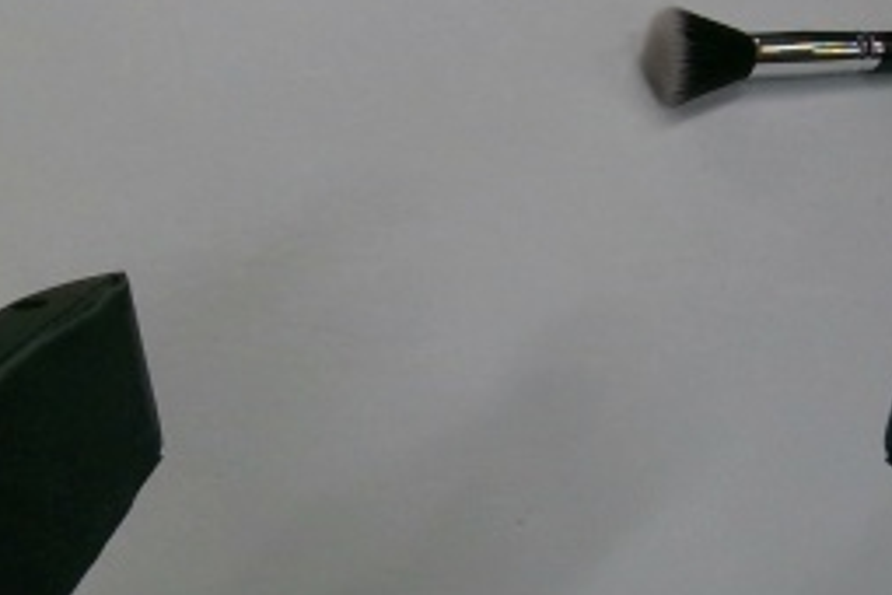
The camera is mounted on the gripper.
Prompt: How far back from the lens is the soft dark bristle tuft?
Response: It's roughly 222 mm from the lens.

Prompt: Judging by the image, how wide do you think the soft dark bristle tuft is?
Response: The soft dark bristle tuft: about 31 mm.

